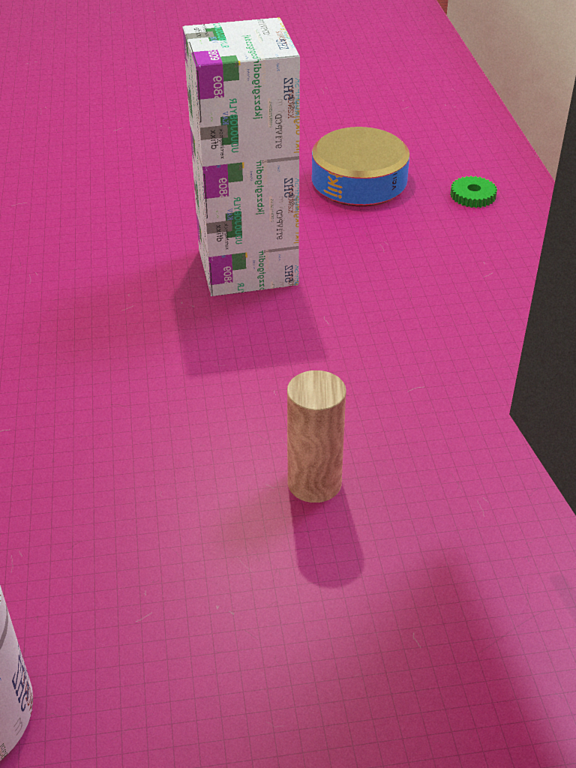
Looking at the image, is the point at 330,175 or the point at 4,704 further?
the point at 330,175

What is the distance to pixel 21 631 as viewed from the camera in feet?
1.863

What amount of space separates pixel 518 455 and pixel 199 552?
0.713 ft

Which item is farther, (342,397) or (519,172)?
(519,172)

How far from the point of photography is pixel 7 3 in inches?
48.11

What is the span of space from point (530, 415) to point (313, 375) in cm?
12.8

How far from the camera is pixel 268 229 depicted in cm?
76.3

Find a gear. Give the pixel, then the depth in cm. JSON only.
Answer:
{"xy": [473, 191], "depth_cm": 89.1}

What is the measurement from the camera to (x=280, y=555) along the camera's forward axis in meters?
0.606

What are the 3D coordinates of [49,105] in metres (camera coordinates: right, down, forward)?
(-0.240, -0.279, 1.029)

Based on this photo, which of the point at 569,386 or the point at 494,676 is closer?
the point at 569,386

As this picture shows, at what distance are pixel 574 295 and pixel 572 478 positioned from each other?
9.9 centimetres

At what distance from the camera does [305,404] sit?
586 mm

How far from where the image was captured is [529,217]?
2.872ft

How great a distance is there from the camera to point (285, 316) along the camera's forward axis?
0.775 metres

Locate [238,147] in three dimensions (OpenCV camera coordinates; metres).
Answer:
(-0.034, -0.164, 0.713)

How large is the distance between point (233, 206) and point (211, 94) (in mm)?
89

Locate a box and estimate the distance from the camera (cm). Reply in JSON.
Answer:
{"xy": [245, 152], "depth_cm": 71.7}

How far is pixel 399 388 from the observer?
71.4 cm
